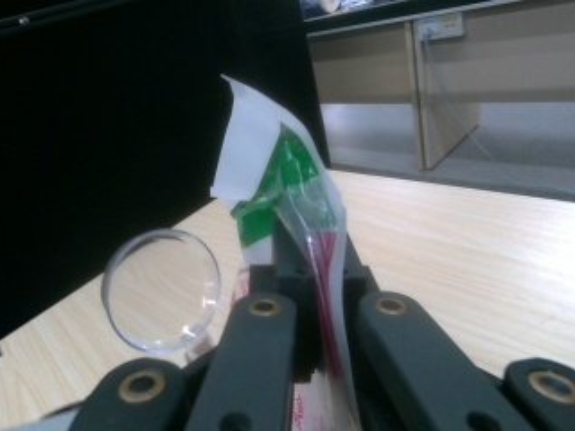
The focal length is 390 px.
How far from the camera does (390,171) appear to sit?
1803mm

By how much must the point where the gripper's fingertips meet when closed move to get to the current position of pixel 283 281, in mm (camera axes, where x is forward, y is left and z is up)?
(-30, 4, -7)

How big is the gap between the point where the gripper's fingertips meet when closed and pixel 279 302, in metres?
0.040

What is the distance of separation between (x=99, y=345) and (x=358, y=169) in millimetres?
1625

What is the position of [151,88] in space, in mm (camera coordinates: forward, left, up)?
(1167, 413, 386)

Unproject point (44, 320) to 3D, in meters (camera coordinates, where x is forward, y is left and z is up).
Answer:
(0.509, 0.330, -0.143)

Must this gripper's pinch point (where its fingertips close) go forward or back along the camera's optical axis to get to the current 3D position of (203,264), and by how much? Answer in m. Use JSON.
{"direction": "forward", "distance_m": 0.156}

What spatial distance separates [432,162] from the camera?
1.736 meters

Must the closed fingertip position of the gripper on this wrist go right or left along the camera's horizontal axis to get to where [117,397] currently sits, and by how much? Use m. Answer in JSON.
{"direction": "left", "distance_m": 0.026}

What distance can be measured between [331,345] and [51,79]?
1.198 m

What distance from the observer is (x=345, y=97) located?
1909 mm

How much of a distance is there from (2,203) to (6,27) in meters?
0.449

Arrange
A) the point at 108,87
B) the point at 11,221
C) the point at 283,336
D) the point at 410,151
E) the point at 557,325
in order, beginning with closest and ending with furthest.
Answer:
1. the point at 283,336
2. the point at 557,325
3. the point at 11,221
4. the point at 108,87
5. the point at 410,151

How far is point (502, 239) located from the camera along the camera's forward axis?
0.421 metres

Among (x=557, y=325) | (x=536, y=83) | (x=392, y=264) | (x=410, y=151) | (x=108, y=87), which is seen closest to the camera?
(x=557, y=325)

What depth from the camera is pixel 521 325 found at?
33.0cm

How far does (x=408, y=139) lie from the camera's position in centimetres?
191.2

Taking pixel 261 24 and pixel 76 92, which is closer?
pixel 76 92

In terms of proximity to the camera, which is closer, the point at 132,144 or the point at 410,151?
the point at 132,144

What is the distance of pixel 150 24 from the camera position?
45.25 inches

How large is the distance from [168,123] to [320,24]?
57.8 centimetres

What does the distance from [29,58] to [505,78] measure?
150.0cm

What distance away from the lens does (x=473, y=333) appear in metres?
0.336

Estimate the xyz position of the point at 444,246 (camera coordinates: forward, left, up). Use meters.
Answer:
(0.434, -0.171, -0.034)

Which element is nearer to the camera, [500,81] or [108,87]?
[108,87]

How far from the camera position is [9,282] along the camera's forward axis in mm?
994

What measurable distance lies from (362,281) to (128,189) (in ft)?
3.864
